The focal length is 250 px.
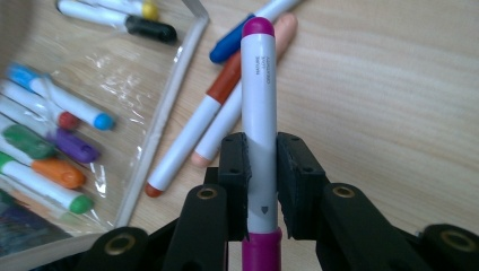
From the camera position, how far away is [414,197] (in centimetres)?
16.1

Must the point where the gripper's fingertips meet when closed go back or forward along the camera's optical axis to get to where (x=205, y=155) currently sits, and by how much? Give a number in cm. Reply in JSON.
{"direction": "forward", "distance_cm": 7.0}

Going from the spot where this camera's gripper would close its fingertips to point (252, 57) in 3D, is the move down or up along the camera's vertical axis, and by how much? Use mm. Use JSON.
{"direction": "up", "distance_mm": 40}

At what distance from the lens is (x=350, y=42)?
0.610 feet

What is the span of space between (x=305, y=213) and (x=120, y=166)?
0.178 m

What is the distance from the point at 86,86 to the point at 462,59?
0.992 ft

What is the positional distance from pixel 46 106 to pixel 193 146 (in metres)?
0.142

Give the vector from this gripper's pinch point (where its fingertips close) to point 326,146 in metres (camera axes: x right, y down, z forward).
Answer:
(0.054, 0.001, 0.065)

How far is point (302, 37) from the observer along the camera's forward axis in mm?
194

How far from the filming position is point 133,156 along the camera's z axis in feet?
0.676

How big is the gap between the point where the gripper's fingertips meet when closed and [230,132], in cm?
8.0

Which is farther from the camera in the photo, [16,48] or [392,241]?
[16,48]

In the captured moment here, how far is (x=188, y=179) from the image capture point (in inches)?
7.66

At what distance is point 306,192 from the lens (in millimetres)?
75

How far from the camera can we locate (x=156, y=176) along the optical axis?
186 mm

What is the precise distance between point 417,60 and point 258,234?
0.171 meters

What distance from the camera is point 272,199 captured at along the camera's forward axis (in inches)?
3.81

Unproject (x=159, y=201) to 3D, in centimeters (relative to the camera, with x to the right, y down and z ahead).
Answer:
(-6.3, 5.3, 19.6)

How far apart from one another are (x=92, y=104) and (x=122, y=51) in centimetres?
5.6

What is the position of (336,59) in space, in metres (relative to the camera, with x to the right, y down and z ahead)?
(0.074, -0.058, 0.186)

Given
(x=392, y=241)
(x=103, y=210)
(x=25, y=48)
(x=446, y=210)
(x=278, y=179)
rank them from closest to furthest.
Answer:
1. (x=392, y=241)
2. (x=278, y=179)
3. (x=446, y=210)
4. (x=103, y=210)
5. (x=25, y=48)

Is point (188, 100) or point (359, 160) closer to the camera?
point (359, 160)

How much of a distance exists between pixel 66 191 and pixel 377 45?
0.270 metres

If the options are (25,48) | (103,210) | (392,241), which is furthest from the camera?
(25,48)

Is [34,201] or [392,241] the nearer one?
[392,241]

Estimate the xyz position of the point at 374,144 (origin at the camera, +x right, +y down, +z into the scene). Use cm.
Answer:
(9.5, 0.7, 17.1)

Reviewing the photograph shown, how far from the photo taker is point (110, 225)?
0.200 meters
